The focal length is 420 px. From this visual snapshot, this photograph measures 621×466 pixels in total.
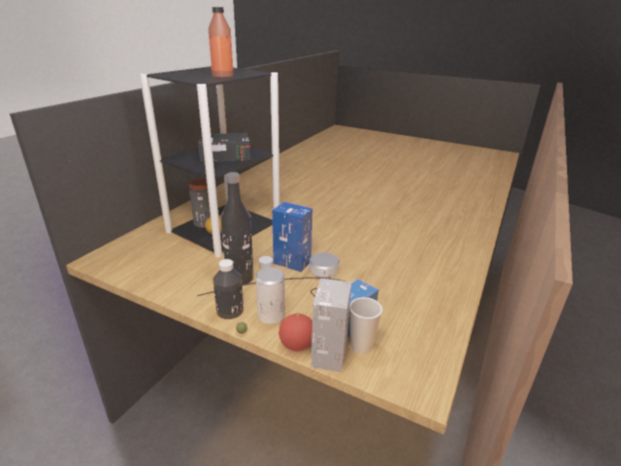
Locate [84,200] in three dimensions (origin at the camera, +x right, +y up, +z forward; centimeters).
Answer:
(-64.0, 9.2, 118.3)

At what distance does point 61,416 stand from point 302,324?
1202 mm

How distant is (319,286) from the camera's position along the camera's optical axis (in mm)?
836

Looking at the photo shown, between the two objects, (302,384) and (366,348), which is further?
(302,384)

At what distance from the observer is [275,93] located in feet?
3.996

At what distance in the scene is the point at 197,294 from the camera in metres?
1.078

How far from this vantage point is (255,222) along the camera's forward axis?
141.9 centimetres

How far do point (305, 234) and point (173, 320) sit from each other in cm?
82.6

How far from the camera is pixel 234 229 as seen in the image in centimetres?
103.3

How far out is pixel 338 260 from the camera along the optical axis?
1170 mm

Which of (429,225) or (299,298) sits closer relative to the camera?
(299,298)

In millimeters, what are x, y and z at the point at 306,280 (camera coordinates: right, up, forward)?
(-12, -129, 1145)

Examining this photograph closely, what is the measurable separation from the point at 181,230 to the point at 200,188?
0.521ft

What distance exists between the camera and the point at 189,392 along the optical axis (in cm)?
163.0

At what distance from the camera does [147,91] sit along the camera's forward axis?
1142 mm

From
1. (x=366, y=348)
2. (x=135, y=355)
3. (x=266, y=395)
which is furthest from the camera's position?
(x=266, y=395)

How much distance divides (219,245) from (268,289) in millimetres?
349
